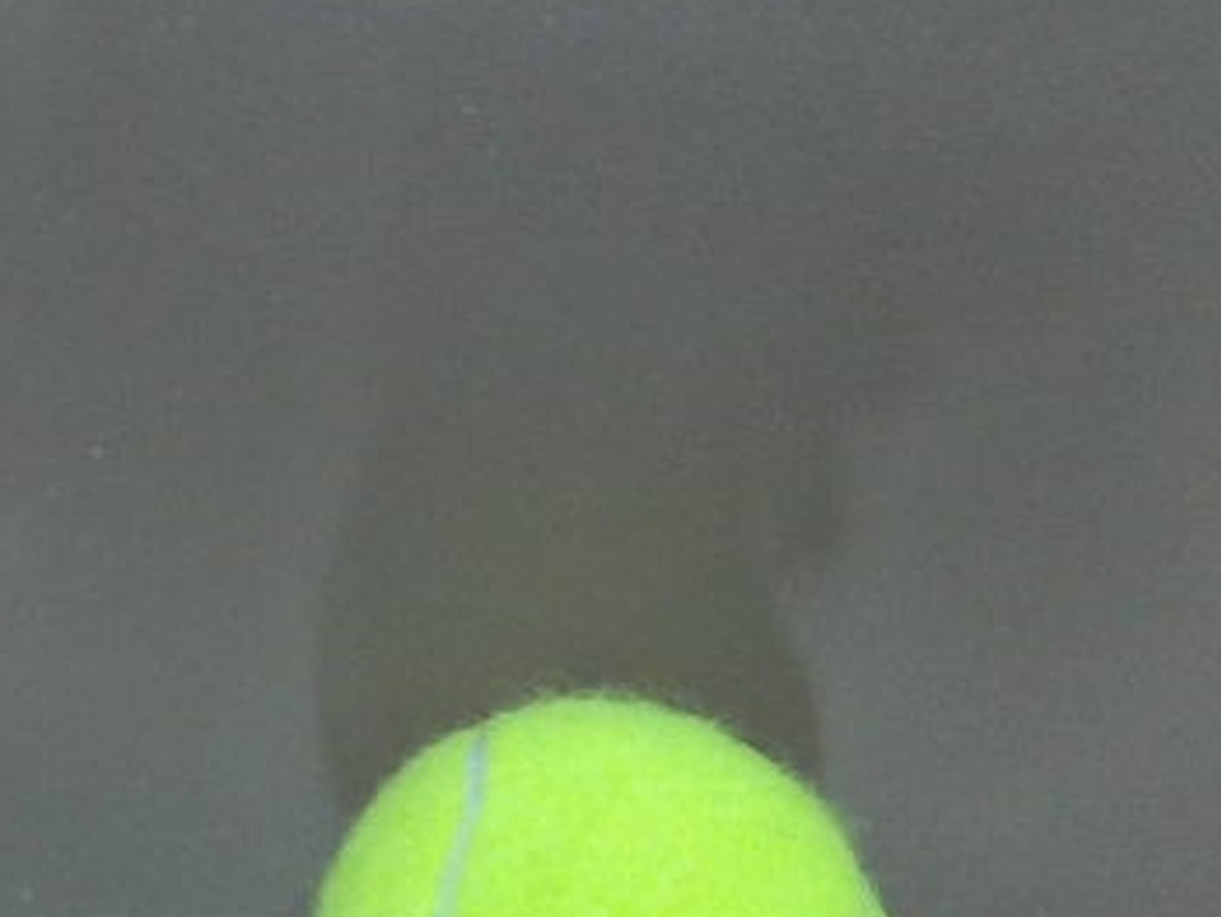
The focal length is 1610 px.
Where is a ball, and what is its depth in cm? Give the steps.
Position in the image: (593, 883)
Endpoints: (327, 883), (869, 883)
Apparent size = 869 - 327 = 542 px
Real size ≈ 6.1 cm
Depth = focal length · real size / apparent size = 1610 · 6.1 / 542 = 18.1 cm
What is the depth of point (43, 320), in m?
0.22
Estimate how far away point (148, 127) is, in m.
0.22
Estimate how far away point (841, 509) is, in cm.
21.7
